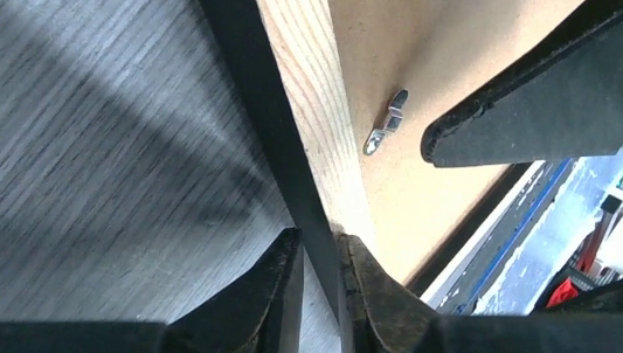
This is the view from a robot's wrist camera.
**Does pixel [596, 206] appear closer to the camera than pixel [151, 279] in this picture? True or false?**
false

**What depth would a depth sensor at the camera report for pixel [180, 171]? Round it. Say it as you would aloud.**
five inches

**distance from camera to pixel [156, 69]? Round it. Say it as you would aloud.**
four inches

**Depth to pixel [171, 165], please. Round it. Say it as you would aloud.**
four inches

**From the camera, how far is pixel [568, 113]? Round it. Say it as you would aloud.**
five inches

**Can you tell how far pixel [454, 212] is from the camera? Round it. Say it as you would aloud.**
ten inches

